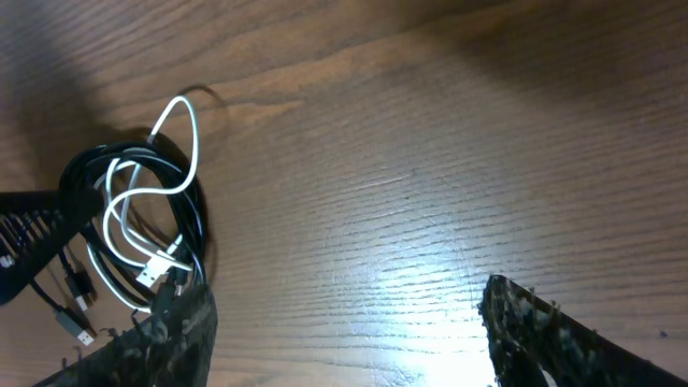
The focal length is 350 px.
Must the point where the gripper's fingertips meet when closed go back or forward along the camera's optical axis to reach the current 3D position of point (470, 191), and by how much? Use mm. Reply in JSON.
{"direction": "forward", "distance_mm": 93}

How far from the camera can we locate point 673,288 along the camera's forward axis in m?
0.166

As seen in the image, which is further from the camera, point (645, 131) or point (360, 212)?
point (360, 212)

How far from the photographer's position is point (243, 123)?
224mm

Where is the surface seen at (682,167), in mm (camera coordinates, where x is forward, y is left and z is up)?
(155, -153, 11)

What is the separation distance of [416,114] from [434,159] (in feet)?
0.087

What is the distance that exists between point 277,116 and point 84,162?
0.529 ft

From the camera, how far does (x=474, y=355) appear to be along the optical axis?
205 mm

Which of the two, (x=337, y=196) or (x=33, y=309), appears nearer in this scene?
(x=337, y=196)

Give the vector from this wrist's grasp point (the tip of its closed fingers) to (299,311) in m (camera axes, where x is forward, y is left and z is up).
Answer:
(0.146, 0.028, -0.048)

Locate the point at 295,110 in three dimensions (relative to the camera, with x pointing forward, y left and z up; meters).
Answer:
(0.211, 0.028, 0.049)

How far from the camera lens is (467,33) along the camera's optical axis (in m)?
0.172

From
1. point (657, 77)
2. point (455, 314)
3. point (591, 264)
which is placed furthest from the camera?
point (455, 314)

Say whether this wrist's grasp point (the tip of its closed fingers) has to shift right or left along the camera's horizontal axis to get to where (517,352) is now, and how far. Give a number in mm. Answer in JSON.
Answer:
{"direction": "right", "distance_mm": 40}

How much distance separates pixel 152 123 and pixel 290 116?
0.365 feet

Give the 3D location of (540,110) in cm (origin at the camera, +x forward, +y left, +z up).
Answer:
(16.9, -9.7, 4.0)

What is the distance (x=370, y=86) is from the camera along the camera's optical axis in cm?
19.3

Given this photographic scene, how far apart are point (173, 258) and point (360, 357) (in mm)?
153

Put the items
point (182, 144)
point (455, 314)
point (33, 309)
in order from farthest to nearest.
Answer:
point (33, 309)
point (182, 144)
point (455, 314)

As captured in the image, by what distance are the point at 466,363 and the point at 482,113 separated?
0.147 metres

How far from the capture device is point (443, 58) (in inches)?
7.02

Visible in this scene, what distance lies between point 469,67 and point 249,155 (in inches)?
5.52

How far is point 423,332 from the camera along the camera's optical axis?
21.3 cm

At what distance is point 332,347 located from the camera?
0.238 meters

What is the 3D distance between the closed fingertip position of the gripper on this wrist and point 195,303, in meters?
0.037

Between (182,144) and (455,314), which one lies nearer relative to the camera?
(455,314)

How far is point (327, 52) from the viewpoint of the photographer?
19.7 cm
